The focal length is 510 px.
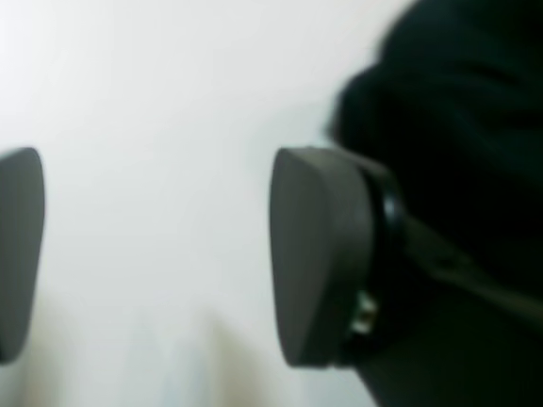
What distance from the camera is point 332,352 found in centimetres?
9.1

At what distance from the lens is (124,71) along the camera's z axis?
17.6 centimetres

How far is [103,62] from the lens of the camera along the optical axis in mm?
173

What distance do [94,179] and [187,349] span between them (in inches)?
2.59

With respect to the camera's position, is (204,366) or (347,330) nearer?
(347,330)

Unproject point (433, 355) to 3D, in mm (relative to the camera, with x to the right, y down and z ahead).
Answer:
(22, 22, 78)

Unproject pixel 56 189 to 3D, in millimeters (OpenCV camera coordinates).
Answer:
(-71, -5, 160)

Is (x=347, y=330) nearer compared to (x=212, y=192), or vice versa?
(x=347, y=330)

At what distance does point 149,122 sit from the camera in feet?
0.583

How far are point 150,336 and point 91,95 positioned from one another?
85 millimetres

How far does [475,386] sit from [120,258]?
0.121m

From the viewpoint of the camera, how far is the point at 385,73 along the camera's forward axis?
22.0 cm

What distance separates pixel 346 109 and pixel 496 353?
0.507 feet

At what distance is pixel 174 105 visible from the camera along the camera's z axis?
0.183m

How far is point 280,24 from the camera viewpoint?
0.682 feet

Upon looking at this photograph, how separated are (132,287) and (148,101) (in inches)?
2.61

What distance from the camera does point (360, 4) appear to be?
22.7cm

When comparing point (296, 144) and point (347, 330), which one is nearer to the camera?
point (347, 330)

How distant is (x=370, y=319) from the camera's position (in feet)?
0.288

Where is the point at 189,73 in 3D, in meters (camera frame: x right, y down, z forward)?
(-0.031, -0.048, 0.187)

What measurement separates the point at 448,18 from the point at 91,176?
167 mm
